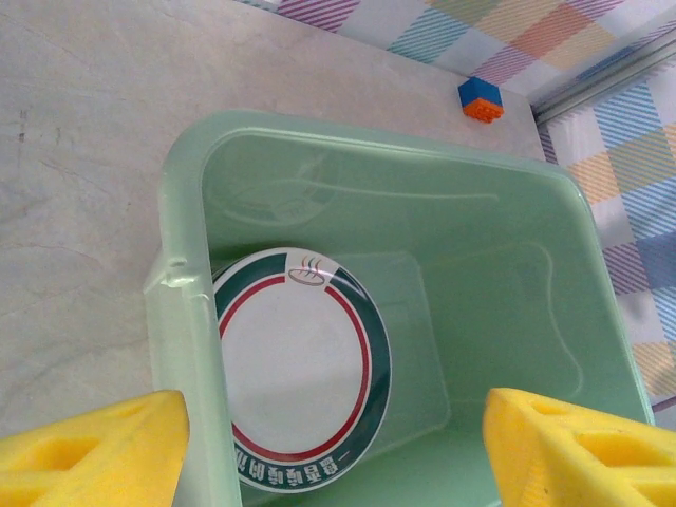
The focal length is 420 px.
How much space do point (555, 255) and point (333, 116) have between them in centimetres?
28.2

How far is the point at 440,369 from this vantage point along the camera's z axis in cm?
47.5

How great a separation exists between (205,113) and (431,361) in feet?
1.16

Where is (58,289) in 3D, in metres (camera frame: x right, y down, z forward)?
(-0.192, 0.025, 0.289)

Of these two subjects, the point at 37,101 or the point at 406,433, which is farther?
the point at 406,433

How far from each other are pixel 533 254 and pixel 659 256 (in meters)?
0.48

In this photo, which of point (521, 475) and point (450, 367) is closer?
point (521, 475)

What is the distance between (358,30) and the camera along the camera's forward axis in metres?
0.54

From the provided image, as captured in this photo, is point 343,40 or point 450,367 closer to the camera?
point 450,367

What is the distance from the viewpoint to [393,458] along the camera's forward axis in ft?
1.31

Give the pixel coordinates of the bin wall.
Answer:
(177, 349)

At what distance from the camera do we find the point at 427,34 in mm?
572

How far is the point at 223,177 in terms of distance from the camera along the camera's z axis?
20.8cm

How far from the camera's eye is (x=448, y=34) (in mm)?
580

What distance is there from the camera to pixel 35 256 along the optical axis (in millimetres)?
286

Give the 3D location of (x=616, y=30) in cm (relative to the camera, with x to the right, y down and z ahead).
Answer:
(44.2, -34.9, 63.8)

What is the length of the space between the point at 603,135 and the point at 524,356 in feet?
1.90

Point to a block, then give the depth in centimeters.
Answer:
(481,98), 63.1 centimeters

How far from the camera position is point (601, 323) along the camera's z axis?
1.144 feet
